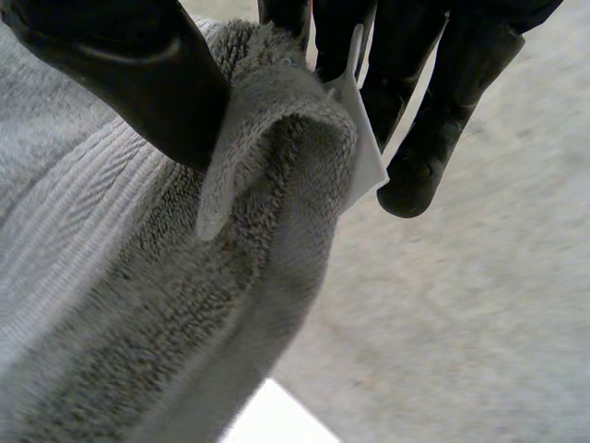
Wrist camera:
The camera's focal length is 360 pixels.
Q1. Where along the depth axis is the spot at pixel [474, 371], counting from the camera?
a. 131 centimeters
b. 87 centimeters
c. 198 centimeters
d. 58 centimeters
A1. d

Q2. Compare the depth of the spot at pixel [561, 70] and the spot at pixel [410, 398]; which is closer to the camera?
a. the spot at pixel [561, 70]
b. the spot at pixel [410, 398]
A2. a

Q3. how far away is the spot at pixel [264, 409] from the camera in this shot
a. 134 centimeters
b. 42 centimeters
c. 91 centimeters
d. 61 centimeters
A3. d

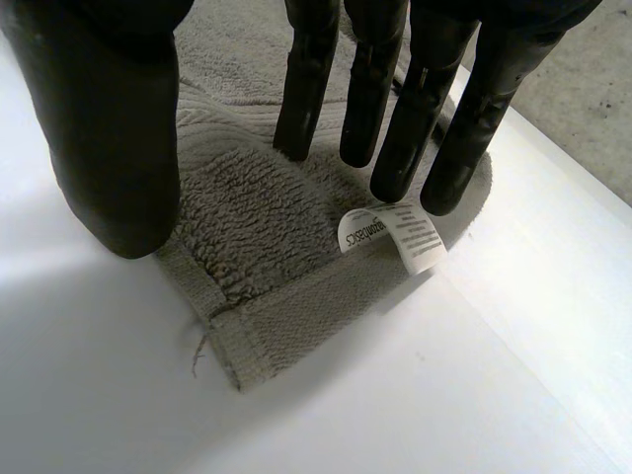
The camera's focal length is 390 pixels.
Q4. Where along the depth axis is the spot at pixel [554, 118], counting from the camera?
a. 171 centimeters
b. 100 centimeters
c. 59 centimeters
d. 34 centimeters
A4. c

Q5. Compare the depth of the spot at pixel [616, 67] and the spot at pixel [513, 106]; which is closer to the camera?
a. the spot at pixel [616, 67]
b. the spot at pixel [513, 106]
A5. a

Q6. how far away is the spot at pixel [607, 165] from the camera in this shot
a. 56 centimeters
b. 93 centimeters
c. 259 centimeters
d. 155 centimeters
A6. a

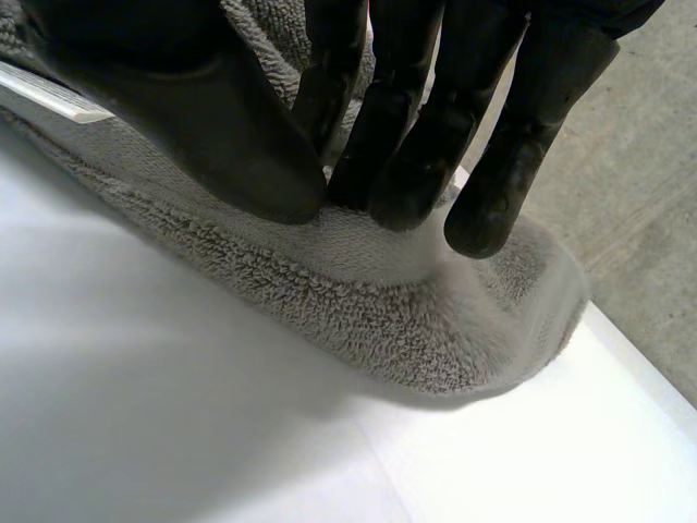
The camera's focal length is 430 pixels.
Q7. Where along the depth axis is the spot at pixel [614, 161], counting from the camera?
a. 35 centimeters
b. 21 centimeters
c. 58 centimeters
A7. c

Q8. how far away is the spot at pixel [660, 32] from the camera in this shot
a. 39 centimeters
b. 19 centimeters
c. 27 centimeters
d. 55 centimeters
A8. d

